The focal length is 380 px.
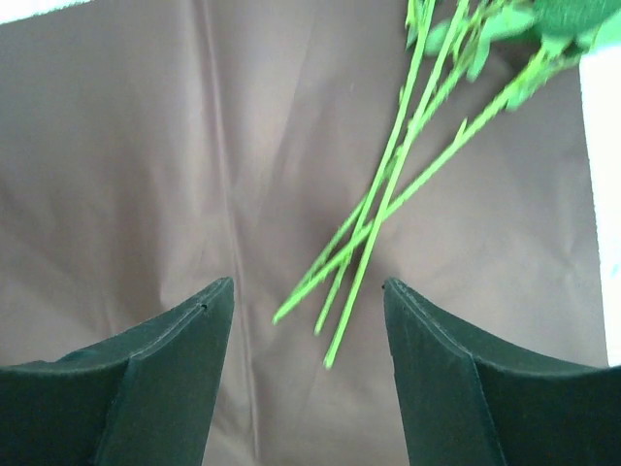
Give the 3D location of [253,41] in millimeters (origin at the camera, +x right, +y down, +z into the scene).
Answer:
(-43, -147, 283)

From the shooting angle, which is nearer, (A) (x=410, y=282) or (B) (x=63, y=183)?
(A) (x=410, y=282)

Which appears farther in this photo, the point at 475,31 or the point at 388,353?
the point at 388,353

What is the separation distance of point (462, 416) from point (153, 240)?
10.98 inches

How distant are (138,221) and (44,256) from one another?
3.53 inches

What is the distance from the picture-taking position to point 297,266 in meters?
0.29

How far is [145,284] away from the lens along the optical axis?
307 mm

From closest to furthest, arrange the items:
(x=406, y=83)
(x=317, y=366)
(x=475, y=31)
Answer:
(x=475, y=31) → (x=406, y=83) → (x=317, y=366)

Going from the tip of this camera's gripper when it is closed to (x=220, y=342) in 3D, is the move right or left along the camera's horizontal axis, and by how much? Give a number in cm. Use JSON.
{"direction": "left", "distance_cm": 3.0}

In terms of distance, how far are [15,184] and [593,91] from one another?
17.71 inches

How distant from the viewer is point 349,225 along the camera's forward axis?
28.4 cm

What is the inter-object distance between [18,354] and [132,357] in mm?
339

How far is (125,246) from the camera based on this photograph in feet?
1.00

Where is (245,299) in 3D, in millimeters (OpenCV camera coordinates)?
(-51, 48, 297)

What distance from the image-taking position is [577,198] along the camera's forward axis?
0.27 metres

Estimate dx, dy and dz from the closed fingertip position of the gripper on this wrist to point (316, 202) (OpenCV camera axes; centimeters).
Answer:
(0.6, -4.5, 13.8)

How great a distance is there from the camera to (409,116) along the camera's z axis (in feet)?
0.90

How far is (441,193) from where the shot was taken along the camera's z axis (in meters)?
0.28

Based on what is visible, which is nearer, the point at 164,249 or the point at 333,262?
the point at 333,262

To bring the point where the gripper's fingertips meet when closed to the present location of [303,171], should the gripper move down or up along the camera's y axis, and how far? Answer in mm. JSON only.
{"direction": "up", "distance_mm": 69}

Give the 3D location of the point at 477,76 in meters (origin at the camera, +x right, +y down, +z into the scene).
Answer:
(0.119, -0.114, 0.268)

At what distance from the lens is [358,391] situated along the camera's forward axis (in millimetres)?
292

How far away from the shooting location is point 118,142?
301mm

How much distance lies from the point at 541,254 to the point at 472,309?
0.206ft

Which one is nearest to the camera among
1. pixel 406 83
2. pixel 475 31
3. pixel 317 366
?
pixel 475 31

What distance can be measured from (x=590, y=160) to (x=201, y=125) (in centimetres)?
28.3

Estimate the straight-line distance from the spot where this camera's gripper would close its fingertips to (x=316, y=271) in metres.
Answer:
0.14
